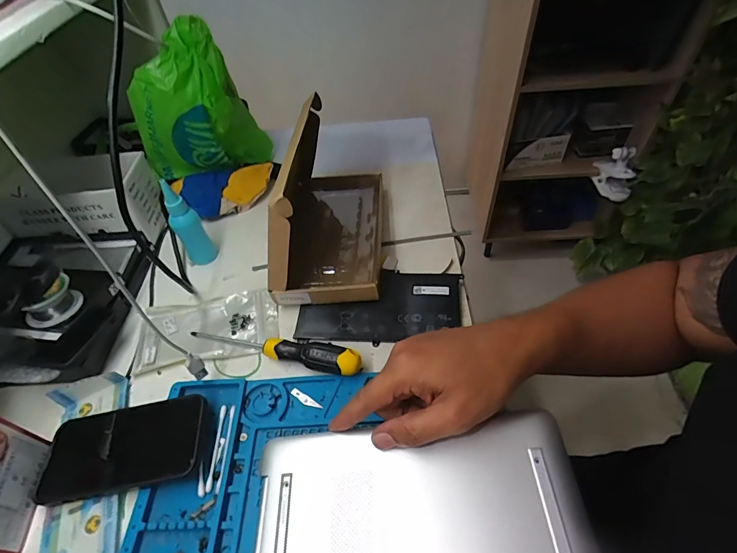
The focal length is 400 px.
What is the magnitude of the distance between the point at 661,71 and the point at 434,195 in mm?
779

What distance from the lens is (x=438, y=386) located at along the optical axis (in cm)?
28.6

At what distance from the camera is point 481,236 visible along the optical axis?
4.919ft

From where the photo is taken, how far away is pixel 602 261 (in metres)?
1.222

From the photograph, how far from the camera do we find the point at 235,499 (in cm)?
34.0

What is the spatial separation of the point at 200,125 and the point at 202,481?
0.437m

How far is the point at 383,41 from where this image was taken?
3.911 feet

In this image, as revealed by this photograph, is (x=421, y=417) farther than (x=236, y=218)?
No

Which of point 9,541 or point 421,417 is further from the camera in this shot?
point 9,541

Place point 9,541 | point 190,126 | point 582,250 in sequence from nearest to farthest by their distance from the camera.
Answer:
point 9,541 → point 190,126 → point 582,250

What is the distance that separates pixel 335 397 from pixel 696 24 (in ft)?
3.461

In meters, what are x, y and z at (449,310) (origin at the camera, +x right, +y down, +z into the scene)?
(0.090, 0.038, 0.441)

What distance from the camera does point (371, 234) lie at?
1.710 feet

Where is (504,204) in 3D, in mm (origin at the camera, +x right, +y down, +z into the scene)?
(451, -237, 1314)

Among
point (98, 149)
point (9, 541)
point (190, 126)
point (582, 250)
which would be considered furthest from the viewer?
point (582, 250)

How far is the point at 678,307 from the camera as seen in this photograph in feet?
1.126

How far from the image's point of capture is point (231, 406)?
1.296 ft

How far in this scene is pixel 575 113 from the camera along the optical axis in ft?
3.565

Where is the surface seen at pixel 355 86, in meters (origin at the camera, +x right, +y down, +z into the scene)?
(-0.048, -0.688, 1.438)

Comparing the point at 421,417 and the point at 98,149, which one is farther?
the point at 98,149

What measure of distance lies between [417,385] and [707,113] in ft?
3.349

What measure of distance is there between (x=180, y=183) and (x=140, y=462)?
1.317 feet

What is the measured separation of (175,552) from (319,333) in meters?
0.225
